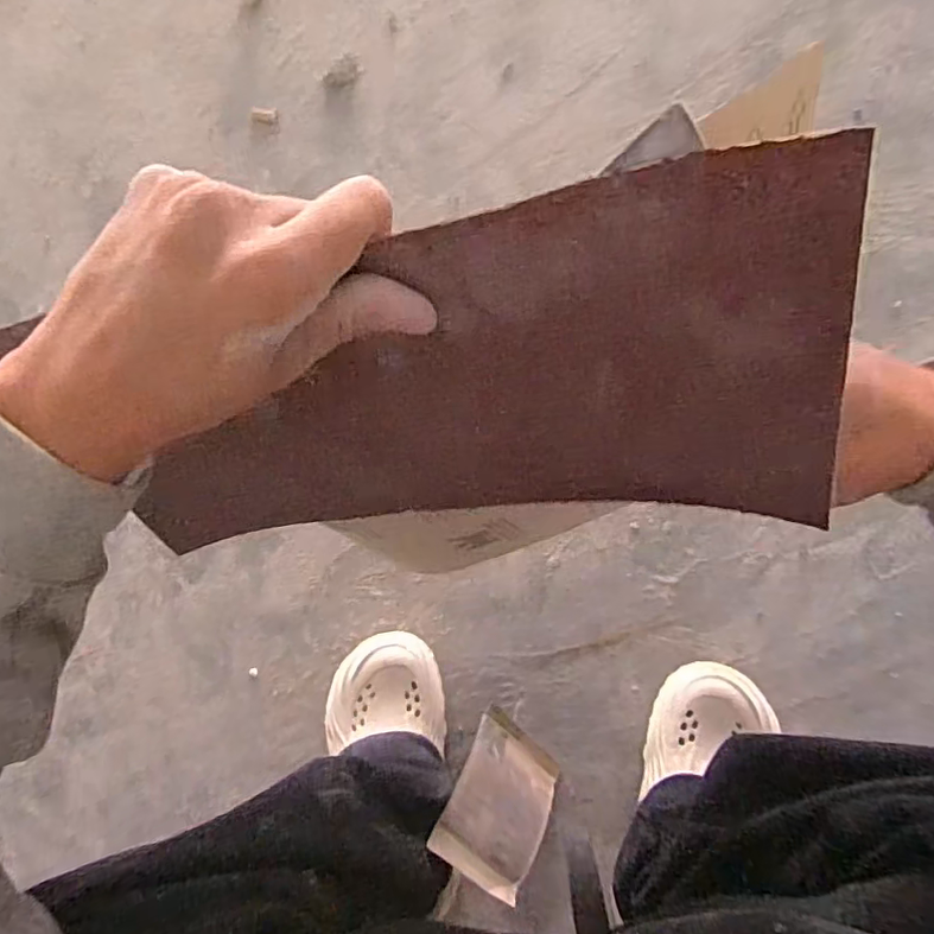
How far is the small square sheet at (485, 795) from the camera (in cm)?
60.4
